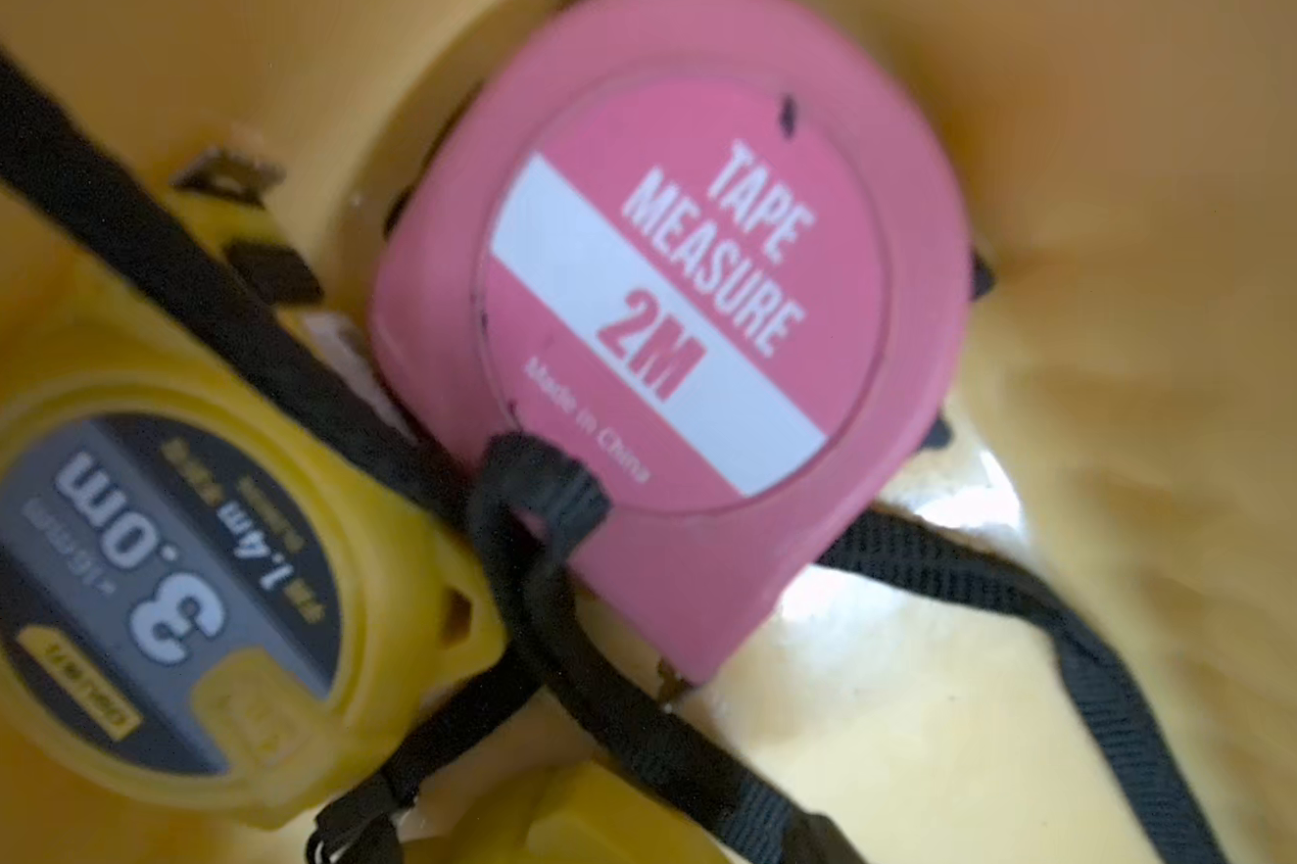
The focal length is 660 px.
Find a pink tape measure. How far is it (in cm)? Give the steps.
Location: (677, 279)
Opposite edges: (483, 89), (891, 474)
Span in pixels = sqrt((891 - 483)^2 + (474 - 89)^2) = 561 px
Real span ≈ 5.5 cm
Distance from the camera = focal length * real span / span in pixels = 660 * 5.5 / 561 = 6.5 cm
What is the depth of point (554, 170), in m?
0.065
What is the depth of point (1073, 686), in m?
0.101
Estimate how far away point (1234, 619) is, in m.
0.079
